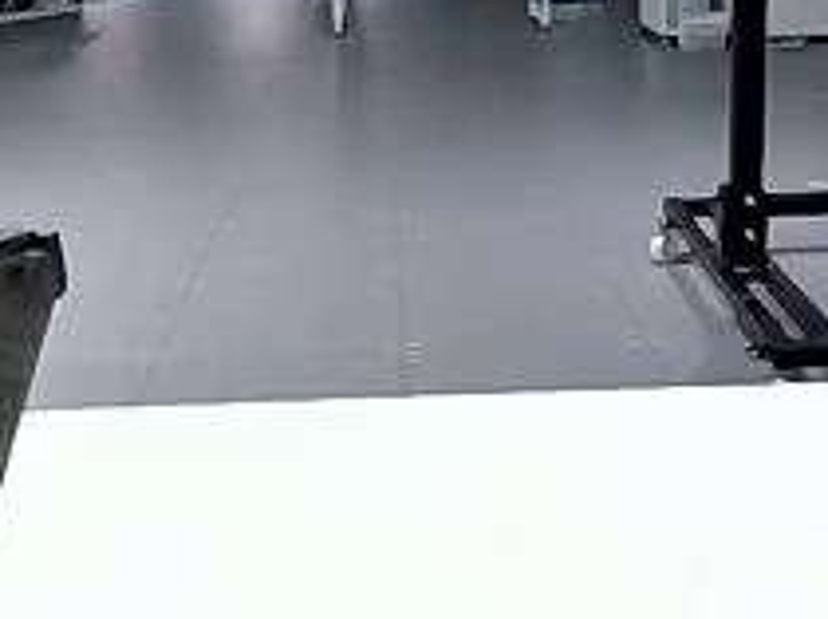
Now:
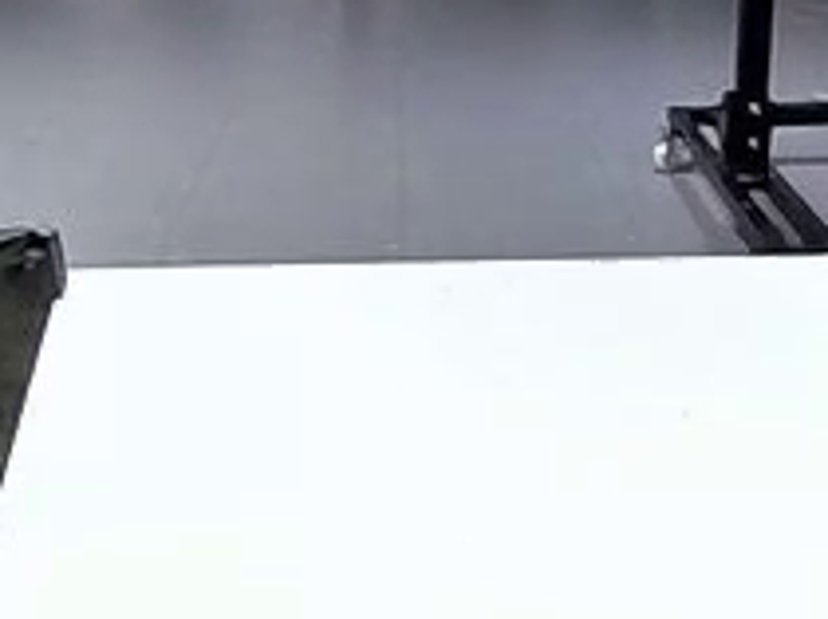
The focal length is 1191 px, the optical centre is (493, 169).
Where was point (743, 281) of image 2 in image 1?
[749, 409]
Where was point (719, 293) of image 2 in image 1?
[725, 422]
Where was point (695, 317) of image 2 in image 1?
[706, 454]
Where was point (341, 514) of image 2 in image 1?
out of view
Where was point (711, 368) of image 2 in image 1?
[725, 511]
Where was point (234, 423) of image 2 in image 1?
[246, 580]
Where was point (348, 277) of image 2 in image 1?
[357, 415]
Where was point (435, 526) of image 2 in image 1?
out of view
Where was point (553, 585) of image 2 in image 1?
out of view
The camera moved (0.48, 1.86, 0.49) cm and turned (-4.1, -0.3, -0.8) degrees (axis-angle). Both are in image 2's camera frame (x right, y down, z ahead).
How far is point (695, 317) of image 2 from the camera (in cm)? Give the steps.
In image 1: (706, 454)
Lens distortion: small
Without the rotation = (706, 454) rotated by (4.1, 0.3, 0.8) degrees = (706, 368)
Parallax in y = 368 − 317 = 51 px
Pixels from centre = 368 − 169 = 199 px
Depth = (focal length × move down − pixels from centre × move ahead) / parallax = (1191 × 1.86 − 199 × 0.49) / 51 = (2215.26 − 97.51) / 51 = 2117.75 / 51 = 41.5 cm
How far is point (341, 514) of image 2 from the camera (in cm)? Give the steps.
In image 1: out of view, so can't triangulate
Estimated depth ≈ 31.3 cm
